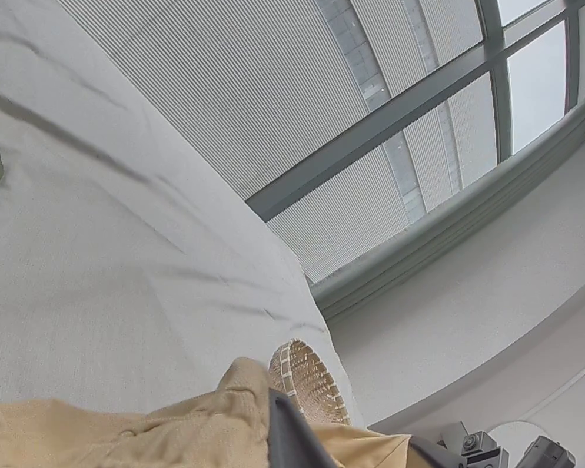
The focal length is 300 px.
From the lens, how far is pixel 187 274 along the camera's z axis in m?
0.55

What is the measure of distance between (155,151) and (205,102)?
54.4 centimetres

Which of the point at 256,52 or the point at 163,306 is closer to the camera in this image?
the point at 163,306

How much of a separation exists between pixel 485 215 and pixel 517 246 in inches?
12.29

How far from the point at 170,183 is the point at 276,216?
86.7 cm

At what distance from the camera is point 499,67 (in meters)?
1.48

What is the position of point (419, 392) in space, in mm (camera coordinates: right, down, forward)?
(816, 973, 1730)

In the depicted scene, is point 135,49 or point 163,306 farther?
point 135,49

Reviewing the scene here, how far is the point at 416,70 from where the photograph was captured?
141.5 cm

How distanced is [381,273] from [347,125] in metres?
0.96

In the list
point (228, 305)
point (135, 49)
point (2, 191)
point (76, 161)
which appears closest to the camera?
point (2, 191)

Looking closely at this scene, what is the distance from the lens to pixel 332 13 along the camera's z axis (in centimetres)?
110.5

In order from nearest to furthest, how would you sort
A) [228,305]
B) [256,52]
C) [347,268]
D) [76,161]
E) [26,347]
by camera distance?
[26,347] < [76,161] < [228,305] < [256,52] < [347,268]

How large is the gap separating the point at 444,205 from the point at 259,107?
129.2cm

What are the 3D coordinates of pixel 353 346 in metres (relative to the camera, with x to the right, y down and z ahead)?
(0.427, 0.761, 2.017)

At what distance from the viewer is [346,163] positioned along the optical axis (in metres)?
1.49

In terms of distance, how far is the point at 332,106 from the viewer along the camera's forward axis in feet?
4.57

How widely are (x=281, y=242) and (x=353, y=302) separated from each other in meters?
0.76

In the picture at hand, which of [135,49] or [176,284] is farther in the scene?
[135,49]

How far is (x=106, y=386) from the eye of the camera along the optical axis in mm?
262

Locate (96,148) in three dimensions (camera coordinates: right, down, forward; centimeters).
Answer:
(-35.1, -15.8, 47.1)

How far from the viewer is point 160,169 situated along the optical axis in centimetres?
69.9

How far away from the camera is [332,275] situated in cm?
195.6
